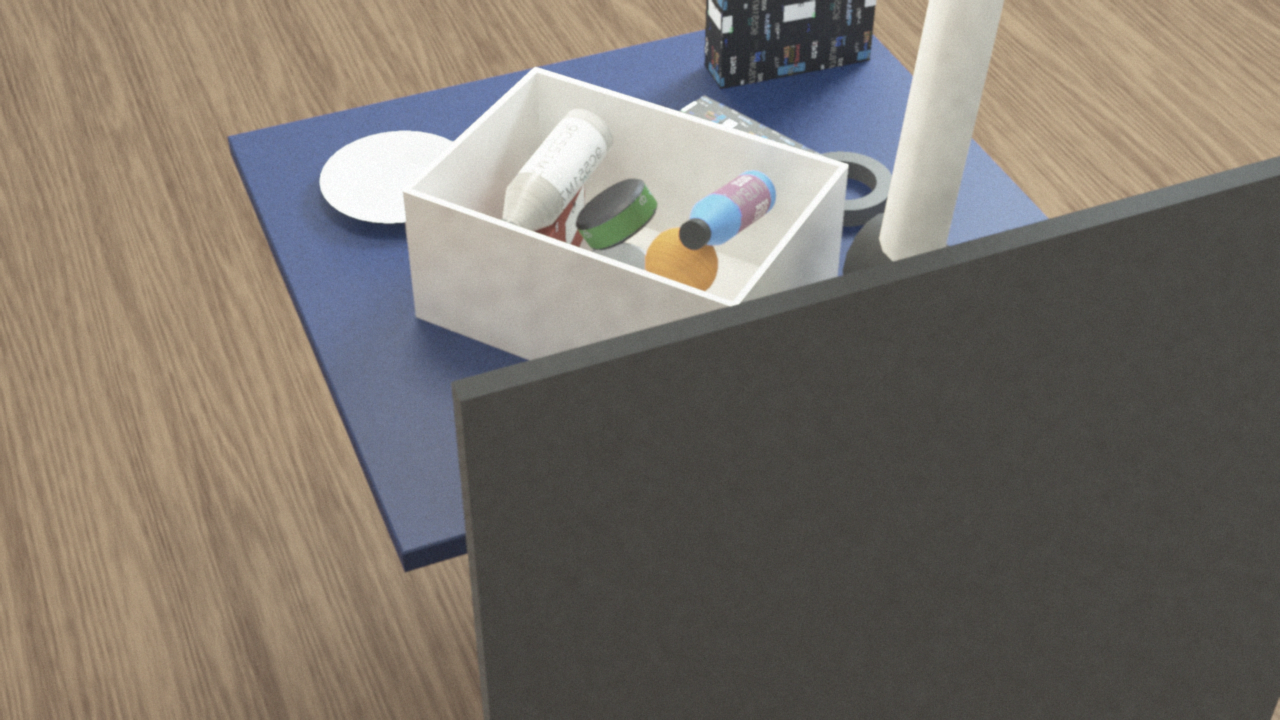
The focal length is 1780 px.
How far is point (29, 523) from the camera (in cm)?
277.5
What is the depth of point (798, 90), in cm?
225.7
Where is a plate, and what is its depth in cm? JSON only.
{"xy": [378, 173], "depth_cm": 212.0}
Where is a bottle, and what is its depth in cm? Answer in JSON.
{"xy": [728, 211], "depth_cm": 177.8}
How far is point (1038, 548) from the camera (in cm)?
153.0
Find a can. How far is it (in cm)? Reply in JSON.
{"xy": [616, 214], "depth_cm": 182.4}
